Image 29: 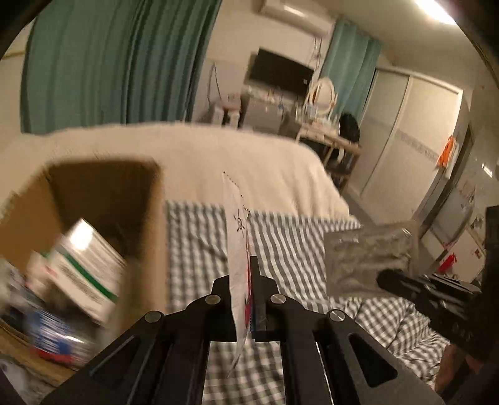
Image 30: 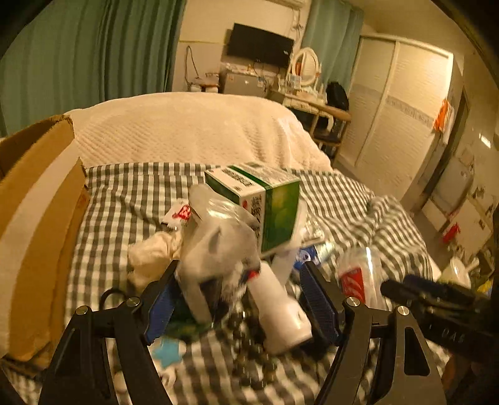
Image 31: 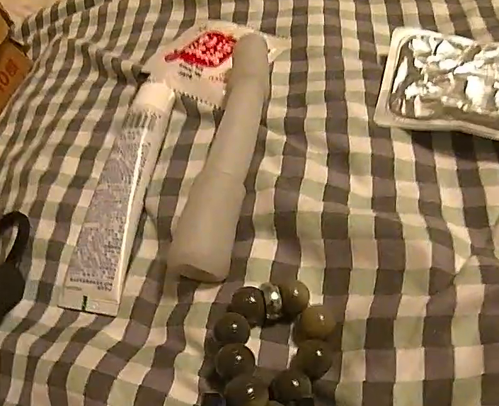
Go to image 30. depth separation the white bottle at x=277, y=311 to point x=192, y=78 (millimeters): 1491
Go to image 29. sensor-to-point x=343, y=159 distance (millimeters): 2149
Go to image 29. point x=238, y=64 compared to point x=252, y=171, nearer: point x=252, y=171
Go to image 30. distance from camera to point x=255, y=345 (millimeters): 144
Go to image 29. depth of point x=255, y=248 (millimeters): 357
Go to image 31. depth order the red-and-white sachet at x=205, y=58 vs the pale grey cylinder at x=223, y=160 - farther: red-and-white sachet
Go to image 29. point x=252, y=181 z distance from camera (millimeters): 479
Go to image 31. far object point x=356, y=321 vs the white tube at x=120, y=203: white tube at x=120, y=203
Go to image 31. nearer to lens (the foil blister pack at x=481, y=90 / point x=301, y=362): point x=301, y=362
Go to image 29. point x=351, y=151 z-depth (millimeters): 1495
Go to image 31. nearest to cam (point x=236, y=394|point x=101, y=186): point x=236, y=394
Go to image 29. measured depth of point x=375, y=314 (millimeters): 266
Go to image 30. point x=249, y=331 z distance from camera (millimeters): 157
